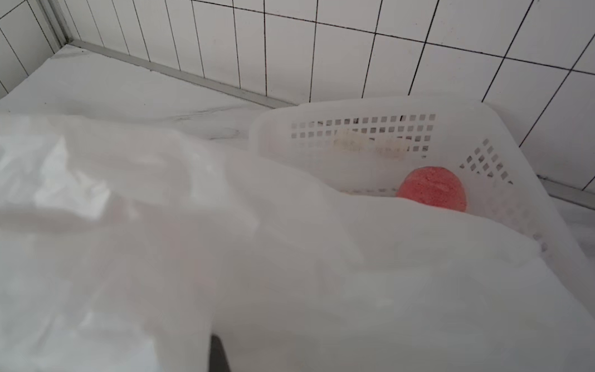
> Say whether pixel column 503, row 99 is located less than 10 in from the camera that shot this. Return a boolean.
False
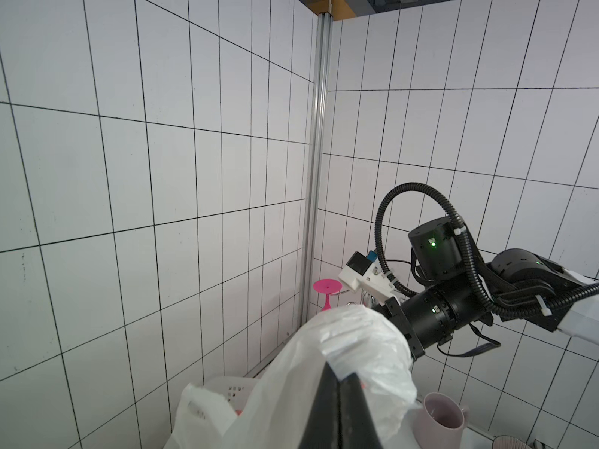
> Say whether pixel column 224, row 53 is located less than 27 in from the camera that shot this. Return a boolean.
True
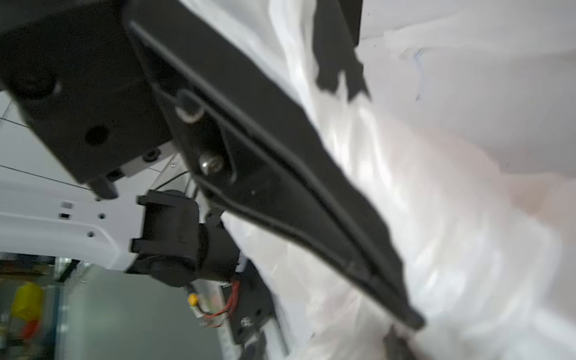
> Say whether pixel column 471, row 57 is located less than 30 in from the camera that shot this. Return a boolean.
True
